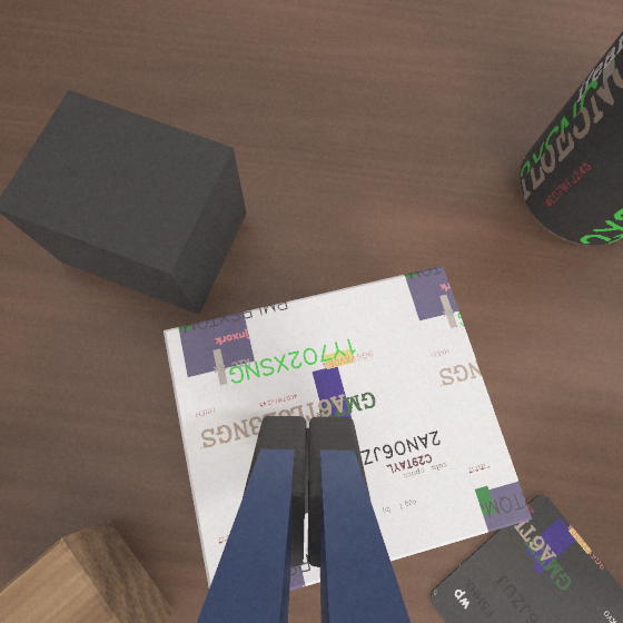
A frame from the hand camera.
Operator: What two moves in the plane at right angles to the fingers would put the TCP in line with the block at (129, 200)? Roughly is fine. Reply in plain English.
Robot: The in-plane displacement between the gripper axis and the block at (129, 200) amounts to 55 millimetres to the left and 61 millimetres up.
Operator: What two moves in the plane at right angles to the fingers would put the TCP in line with the box at (365, 375)? Roughly is fine. Reply in plain English.
Robot: The in-plane displacement between the gripper axis and the box at (365, 375) amounts to 16 millimetres to the right and 13 millimetres up.
Operator: What two moves in the plane at right angles to the fingers would put the TCP in line with the surface at (523, 22)? Roughly is fine. Reply in plain English.
Robot: The in-plane displacement between the gripper axis and the surface at (523, 22) amounts to 102 millimetres to the right and 149 millimetres up.
Operator: What two moves in the plane at right angles to the fingers would put the TCP in line with the surface at (599, 550)? Roughly is fine. Reply in plain English.
Robot: The in-plane displacement between the gripper axis and the surface at (599, 550) amounts to 100 millimetres to the right and 56 millimetres down.
Operator: What two moves in the plane at right angles to the fingers would put the TCP in line with the surface at (36, 465)? Roughly is fine. Reply in plain English.
Robot: The in-plane displacement between the gripper axis and the surface at (36, 465) amounts to 94 millimetres to the left and 28 millimetres down.
Operator: If the hand keeps moving straight where it points, how far until the fingertips are level with the box at (365, 375)? Roughly is fine. Reply in plain English.
Robot: Along the gripper's pointing direction, the box at (365, 375) lies ahead of the fingertips by 15 millimetres.
Operator: How far in front of the tool tip does the surface at (523, 22) sit along the approach axis, ignoring sideways offset? Roughly is fine. Reply in plain English.
Robot: Looking down the gripper's axis, the fingertips are behind the surface at (523, 22) by 136 millimetres.
Operator: By how much should the gripper move forward to bring its tips level with the block at (129, 200)? Roughly is fine. Reply in plain English.
Robot: Only counting the approach direction, the block at (129, 200) is forward of the fingertip plane by 38 millimetres.
